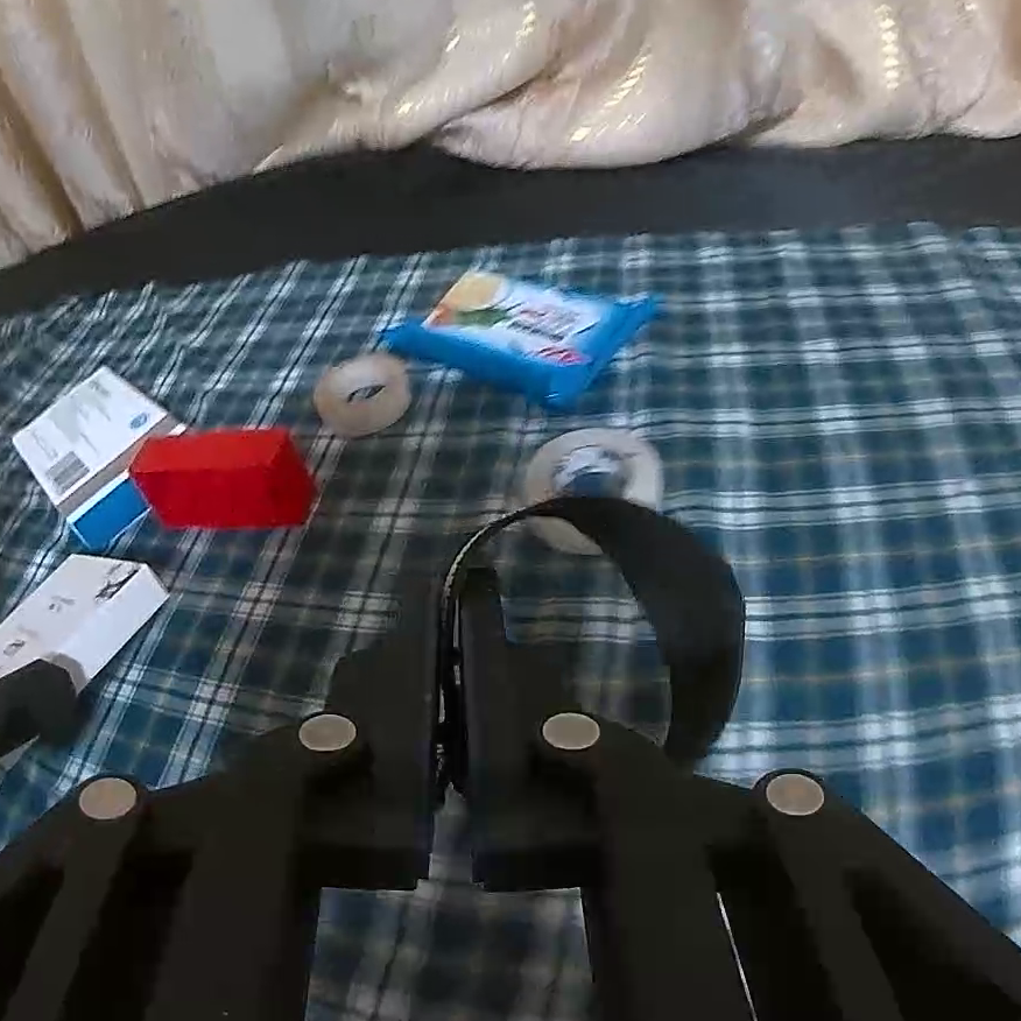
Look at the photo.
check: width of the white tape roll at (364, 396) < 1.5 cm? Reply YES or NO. NO
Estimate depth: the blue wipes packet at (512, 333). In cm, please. 27.3
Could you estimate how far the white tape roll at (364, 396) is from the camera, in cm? 28.6
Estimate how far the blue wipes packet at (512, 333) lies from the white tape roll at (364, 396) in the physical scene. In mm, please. 64
